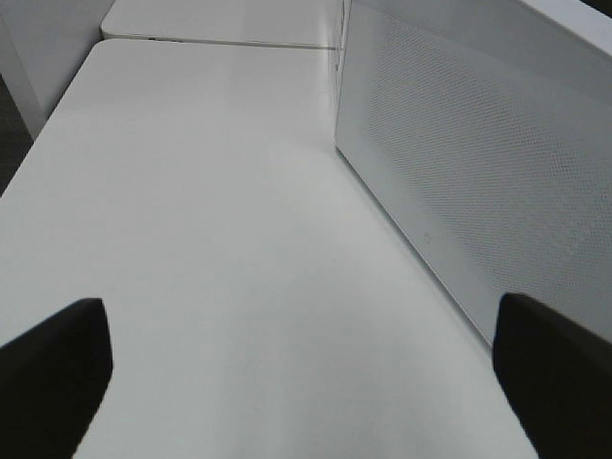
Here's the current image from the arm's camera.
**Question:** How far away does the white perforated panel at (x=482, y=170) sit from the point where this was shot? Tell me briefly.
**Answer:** Maybe 0.329 metres.

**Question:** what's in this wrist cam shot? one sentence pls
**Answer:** Two dark gripper fingers reach in from the lower corners over a plain, empty white surface, with a light grey, finely textured panel along the right side.

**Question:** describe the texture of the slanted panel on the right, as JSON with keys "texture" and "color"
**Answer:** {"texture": "fine dotted or perforated pattern", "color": "light grey"}

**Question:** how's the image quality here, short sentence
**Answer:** The view is evenly lit and fairly clear, with the gripper fingers showing up very dark.

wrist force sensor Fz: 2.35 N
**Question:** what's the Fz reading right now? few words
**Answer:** 2.35 N

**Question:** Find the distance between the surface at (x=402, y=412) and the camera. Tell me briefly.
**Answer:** The surface at (x=402, y=412) sits about 0.349 metres away.

